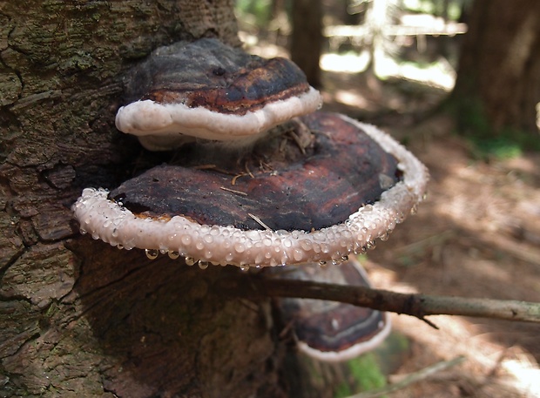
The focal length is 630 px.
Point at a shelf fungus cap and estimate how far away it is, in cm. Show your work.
Position in the image: (266, 201)
Opposite edges: (81, 230), (426, 180)
Size in the image = sqrt((426 - 81)**2 + (230 - 180)**2) = 349 px
Actual size ~ 15.0 cm
Distance = focal length * actual size / size in the image = 630 * 15.0 / 349 = 27.1 cm
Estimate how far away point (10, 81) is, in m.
0.271
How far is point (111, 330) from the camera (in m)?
0.314
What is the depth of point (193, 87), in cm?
27.0
